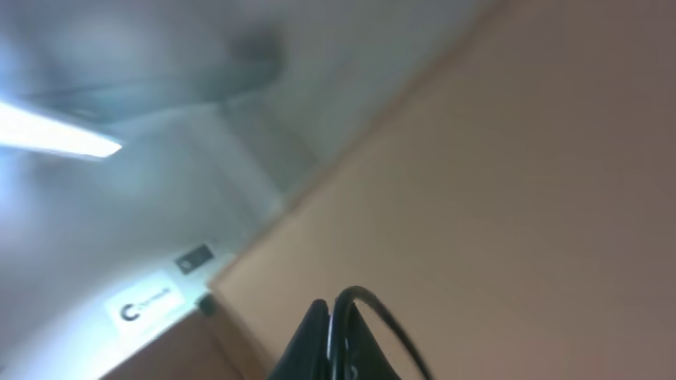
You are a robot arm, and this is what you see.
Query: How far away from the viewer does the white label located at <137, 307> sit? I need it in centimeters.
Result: 140.0 cm
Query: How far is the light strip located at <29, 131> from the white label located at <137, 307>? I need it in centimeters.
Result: 111.2 cm
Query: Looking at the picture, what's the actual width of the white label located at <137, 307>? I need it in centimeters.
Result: 18.2 cm
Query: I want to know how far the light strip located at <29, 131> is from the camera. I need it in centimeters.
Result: 51.5 cm
